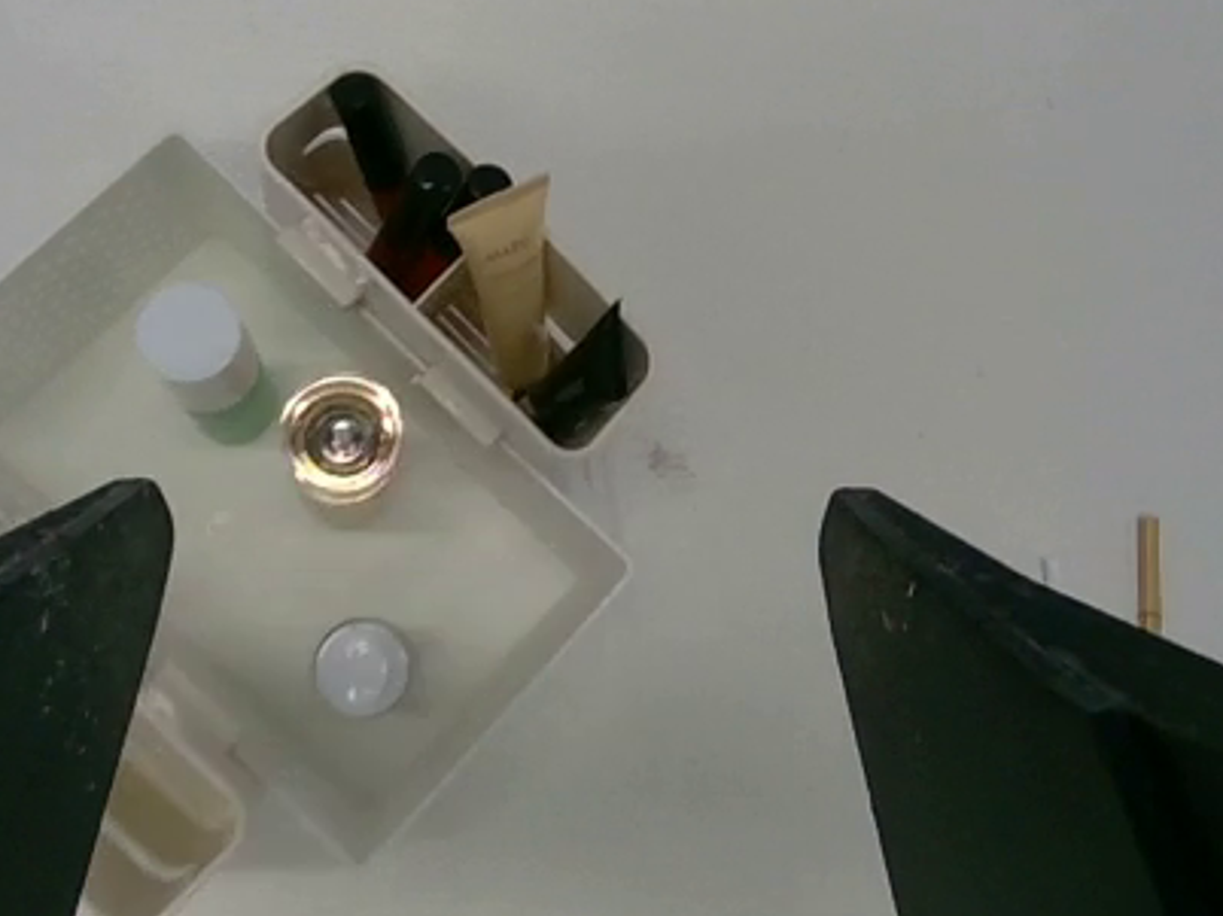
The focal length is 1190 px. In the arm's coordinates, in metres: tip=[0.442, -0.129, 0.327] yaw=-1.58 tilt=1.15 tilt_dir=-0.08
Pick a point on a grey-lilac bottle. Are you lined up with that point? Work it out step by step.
Grey-lilac bottle: at (363, 671)
Where the gripper would land if lowered straight down: (389, 624)
Offset right in the image ≈ -0.011 m
Offset up in the image ≈ -0.018 m
Image right, in the arm's axes = (cos(yaw), sin(yaw)) = (cos(-1.58), sin(-1.58)) = (-0.009, -1.000)
Image up, in the arm's axes = (-sin(yaw), cos(yaw)) = (1.000, -0.009)
Move = offset right * image right + offset up * image up = -0.011 * (-0.009, -1.000) + (-0.018) * (1.000, -0.009) = (-0.018, 0.011) m
Goal = tip + move = (0.442, -0.129) + (-0.018, 0.011) = (0.424, -0.118) m
Length of the move = sqrt((-0.018)^2 + 0.011^2) = 0.021 m
Lined up (within 0.02 m)? 0.021 >= 0.02, so no
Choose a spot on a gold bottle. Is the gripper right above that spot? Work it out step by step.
Gold bottle: at (342, 442)
Where the gripper would land if lowered straight down: (389, 624)
Offset right in the image ≈ -0.019 m
Offset up in the image ≈ 0.048 m
Image right, in the arm's axes = (cos(yaw), sin(yaw)) = (cos(-1.58), sin(-1.58)) = (-0.009, -1.000)
Image up, in the arm's axes = (-sin(yaw), cos(yaw)) = (1.000, -0.009)
Move = offset right * image right + offset up * image up = -0.019 * (-0.009, -1.000) + 0.048 * (1.000, -0.009) = (0.048, 0.019) m
Goal = tip + move = (0.442, -0.129) + (0.048, 0.019) = (0.490, -0.110) m
Length of the move = sqrt(0.048^2 + 0.019^2) = 0.052 m
Lined up (within 0.02 m)? 0.052 >= 0.02, so no
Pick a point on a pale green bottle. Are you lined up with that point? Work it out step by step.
Pale green bottle: at (199, 354)
Where the gripper would land if lowered straight down: (389, 624)
Offset right in the image ≈ -0.061 m
Offset up in the image ≈ 0.067 m
Image right, in the arm's axes = (cos(yaw), sin(yaw)) = (cos(-1.58), sin(-1.58)) = (-0.009, -1.000)
Image up, in the arm's axes = (-sin(yaw), cos(yaw)) = (1.000, -0.009)
Move = offset right * image right + offset up * image up = -0.061 * (-0.009, -1.000) + 0.067 * (1.000, -0.009) = (0.068, 0.060) m
Goal = tip + move = (0.442, -0.129) + (0.068, 0.060) = (0.510, -0.069) m
Length of the move = sqrt(0.068^2 + 0.060^2) = 0.091 m
Lined up (within 0.02 m)? 0.091 >= 0.02, so no
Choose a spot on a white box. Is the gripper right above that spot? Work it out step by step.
White box: at (80, 400)
Where the gripper would land if lowered straight down: (389, 624)
Offset right in the image ≈ -0.118 m
Offset up in the image ≈ 0.079 m
Image right, in the arm's axes = (cos(yaw), sin(yaw)) = (cos(-1.58), sin(-1.58)) = (-0.009, -1.000)
Image up, in the arm's axes = (-sin(yaw), cos(yaw)) = (1.000, -0.009)
Move = offset right * image right + offset up * image up = -0.118 * (-0.009, -1.000) + 0.079 * (1.000, -0.009) = (0.080, 0.117) m
Goal = tip + move = (0.442, -0.129) + (0.080, 0.117) = (0.522, -0.012) m
Length of the move = sqrt(0.080^2 + 0.117^2) = 0.142 m
Lined up (within 0.02 m)? 0.142 >= 0.02, so no
